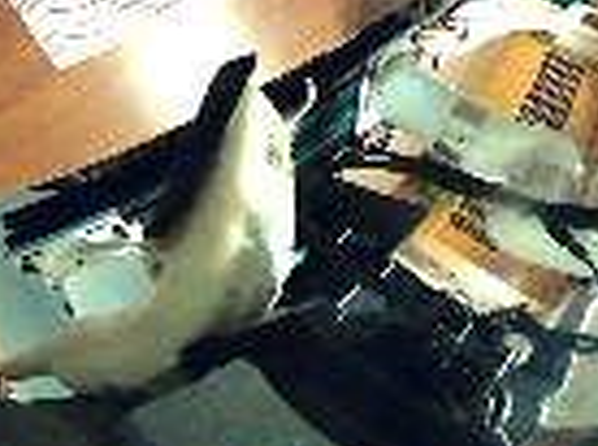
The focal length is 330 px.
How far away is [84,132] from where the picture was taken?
0.545 ft

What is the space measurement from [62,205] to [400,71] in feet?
1.47

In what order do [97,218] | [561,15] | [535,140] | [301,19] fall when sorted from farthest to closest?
[561,15] > [535,140] > [97,218] > [301,19]

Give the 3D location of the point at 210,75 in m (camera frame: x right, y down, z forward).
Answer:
(-0.054, -0.082, 0.185)

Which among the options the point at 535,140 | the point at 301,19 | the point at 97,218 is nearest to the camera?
the point at 301,19

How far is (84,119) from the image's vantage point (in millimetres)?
159

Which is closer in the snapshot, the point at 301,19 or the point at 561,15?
the point at 301,19

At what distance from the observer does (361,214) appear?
55.4cm

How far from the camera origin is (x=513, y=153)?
0.40 m

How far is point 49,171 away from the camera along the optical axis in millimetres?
175

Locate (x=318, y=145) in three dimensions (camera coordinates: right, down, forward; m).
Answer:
(0.027, -0.108, 0.484)

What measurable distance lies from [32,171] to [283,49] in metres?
0.18

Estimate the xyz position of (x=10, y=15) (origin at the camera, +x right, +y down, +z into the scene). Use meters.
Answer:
(-0.120, -0.058, 0.093)

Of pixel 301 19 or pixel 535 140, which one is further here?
pixel 535 140

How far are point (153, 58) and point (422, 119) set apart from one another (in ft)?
1.26

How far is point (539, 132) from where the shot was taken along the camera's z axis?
0.39 metres

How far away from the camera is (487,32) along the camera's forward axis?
36.17 inches

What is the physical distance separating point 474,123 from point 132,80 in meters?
0.41

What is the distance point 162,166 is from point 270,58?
185mm

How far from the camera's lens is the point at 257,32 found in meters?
0.18

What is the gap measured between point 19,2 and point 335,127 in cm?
44.7

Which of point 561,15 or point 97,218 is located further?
point 561,15

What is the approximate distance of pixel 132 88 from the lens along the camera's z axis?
160 mm
